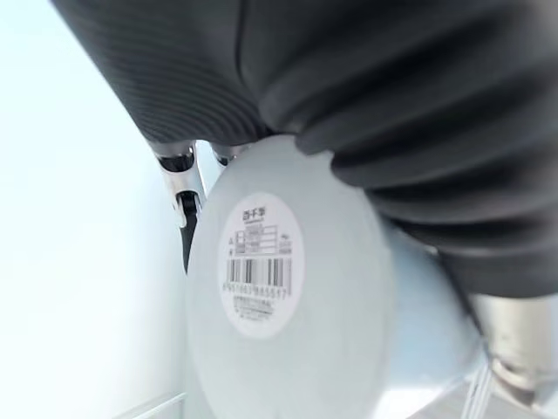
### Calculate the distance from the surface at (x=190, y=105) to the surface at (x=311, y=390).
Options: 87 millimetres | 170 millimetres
87 millimetres

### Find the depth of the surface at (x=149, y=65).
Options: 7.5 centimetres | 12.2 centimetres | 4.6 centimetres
7.5 centimetres

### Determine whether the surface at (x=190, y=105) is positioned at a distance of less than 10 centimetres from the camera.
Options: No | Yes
Yes

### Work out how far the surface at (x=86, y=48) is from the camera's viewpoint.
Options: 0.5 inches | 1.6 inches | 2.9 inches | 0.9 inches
2.9 inches

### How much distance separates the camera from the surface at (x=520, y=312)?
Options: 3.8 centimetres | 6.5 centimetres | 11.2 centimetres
6.5 centimetres

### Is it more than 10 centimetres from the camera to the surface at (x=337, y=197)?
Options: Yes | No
No

